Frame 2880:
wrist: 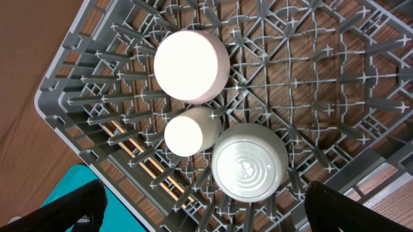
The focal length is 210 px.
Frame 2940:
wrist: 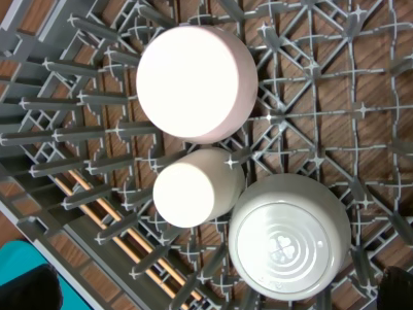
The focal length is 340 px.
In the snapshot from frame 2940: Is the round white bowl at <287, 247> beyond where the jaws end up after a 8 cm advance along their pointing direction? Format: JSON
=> {"value": true}
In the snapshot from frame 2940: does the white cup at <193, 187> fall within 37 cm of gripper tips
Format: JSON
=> {"value": true}
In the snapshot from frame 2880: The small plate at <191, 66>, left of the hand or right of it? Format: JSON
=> {"value": "left"}
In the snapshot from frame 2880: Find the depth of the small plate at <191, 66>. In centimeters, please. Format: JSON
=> {"value_cm": 29.8}
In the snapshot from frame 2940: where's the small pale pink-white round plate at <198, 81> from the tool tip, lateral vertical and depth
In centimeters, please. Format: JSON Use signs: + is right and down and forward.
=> {"right_cm": -1.9, "down_cm": -1.3, "forward_cm": 22.8}
